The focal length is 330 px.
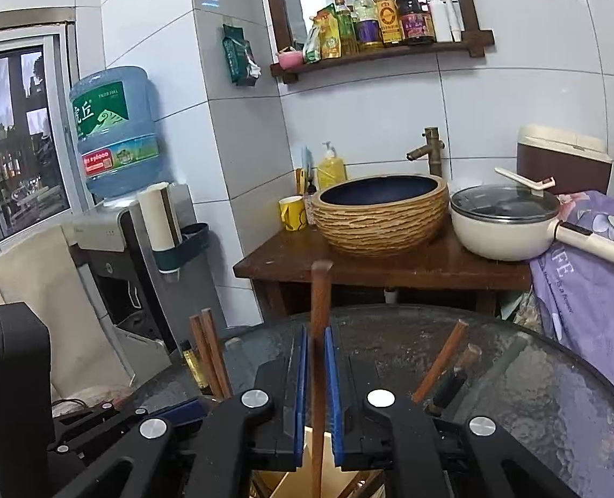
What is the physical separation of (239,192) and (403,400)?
96.7 centimetres

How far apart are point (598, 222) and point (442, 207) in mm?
401

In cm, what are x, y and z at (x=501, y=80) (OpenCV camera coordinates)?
(61.6, -53.9, 82.0)

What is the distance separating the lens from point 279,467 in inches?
2.56

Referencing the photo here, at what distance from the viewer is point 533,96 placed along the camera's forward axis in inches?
31.16

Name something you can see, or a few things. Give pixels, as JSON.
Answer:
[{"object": "brown wooden chopstick", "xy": [318, 310]}]

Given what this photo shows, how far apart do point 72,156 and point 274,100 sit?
77.3 cm

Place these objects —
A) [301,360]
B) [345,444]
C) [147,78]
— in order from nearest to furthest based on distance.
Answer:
1. [345,444]
2. [301,360]
3. [147,78]

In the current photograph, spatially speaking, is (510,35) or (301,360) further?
(510,35)

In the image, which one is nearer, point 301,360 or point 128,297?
point 301,360

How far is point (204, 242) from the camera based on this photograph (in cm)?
94.3

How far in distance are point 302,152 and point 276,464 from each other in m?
1.21

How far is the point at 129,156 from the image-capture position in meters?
0.82

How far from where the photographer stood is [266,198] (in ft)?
3.65

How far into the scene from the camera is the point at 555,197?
625 millimetres

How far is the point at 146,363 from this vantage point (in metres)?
1.02

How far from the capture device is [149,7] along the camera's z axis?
2.554 feet

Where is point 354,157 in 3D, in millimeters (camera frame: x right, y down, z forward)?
(170, -328, 1146)
